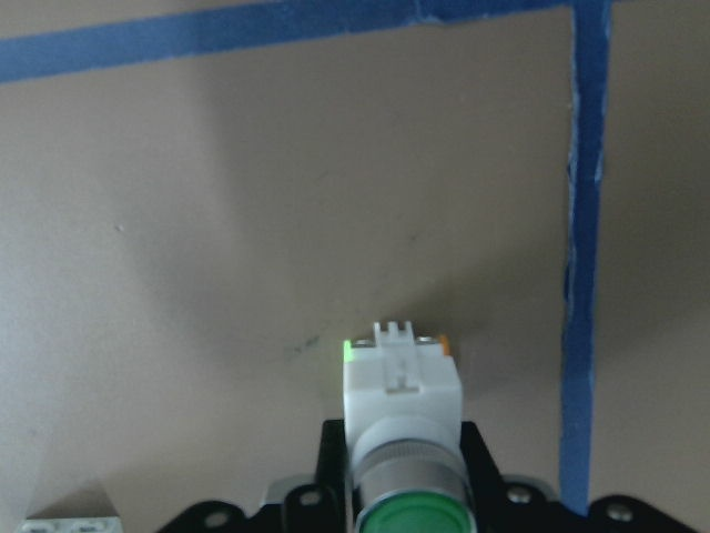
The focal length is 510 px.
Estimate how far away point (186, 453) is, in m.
0.176
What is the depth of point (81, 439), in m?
0.172
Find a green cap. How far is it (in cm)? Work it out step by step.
Position in the image: (413, 511)
Edge pixels: (369, 512), (467, 512)
Apparent span = 467 - 369 = 98 px
True span: about 2.1 cm
Distance = focal length * true span / apparent span = 510 * 2.1 / 98 = 10.9 cm
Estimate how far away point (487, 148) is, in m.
0.139
